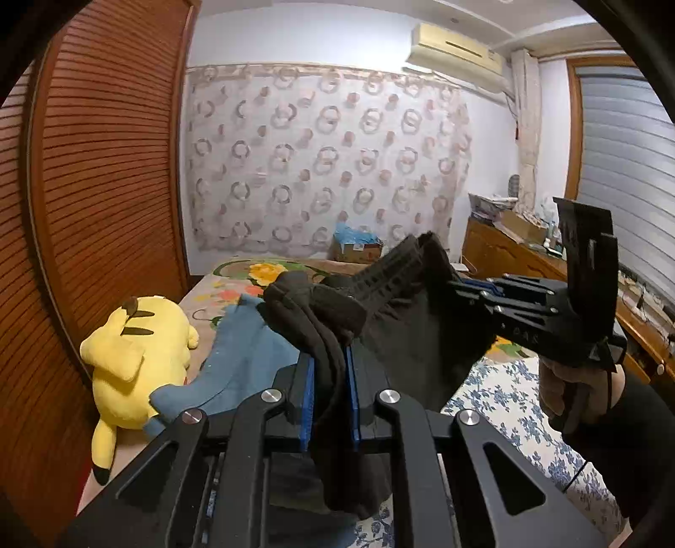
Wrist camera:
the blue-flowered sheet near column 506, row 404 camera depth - 30.8 cm.
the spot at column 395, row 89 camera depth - 153.5 cm.
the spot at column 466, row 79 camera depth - 141.0 cm.
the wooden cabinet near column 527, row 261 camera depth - 136.2 cm.
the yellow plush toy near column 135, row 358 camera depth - 38.9 cm.
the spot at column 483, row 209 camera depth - 188.0 cm.
